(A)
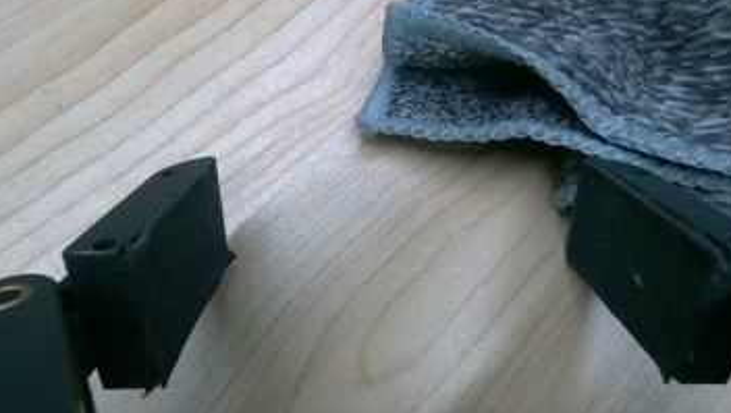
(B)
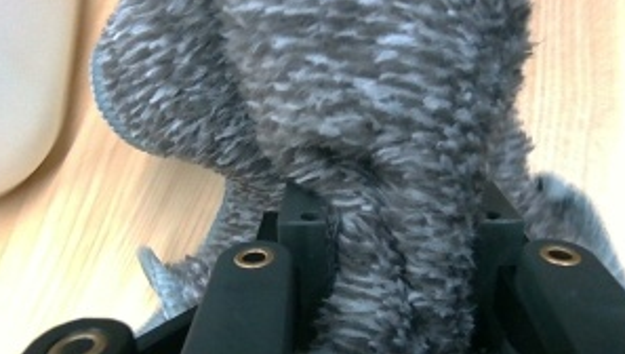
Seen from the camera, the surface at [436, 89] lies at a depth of 79 mm.
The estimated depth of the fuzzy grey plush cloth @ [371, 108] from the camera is 80 mm.
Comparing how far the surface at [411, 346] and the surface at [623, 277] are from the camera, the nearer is the surface at [411, 346].
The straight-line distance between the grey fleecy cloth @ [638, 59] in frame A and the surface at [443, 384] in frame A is 95 mm.
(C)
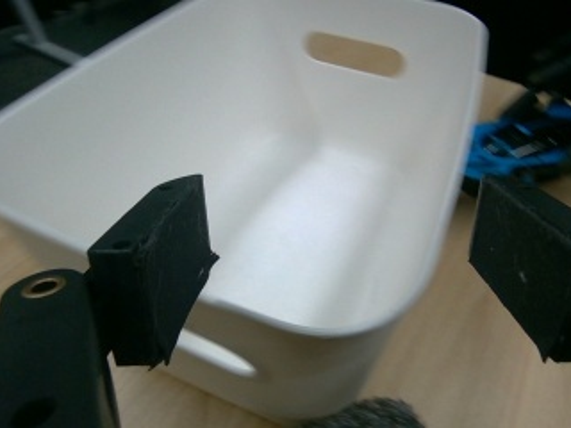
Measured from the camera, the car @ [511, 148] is 282 mm away.
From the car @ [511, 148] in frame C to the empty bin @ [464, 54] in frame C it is 79 mm.
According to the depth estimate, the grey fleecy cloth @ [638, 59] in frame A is 113 mm from the camera.
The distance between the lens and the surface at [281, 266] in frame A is 113 mm.
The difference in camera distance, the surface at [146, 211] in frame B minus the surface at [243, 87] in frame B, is 58 mm.
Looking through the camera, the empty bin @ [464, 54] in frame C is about 275 mm away.
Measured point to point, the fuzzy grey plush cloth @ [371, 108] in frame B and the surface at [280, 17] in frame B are 24 mm apart.
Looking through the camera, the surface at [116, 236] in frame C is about 76 mm away.
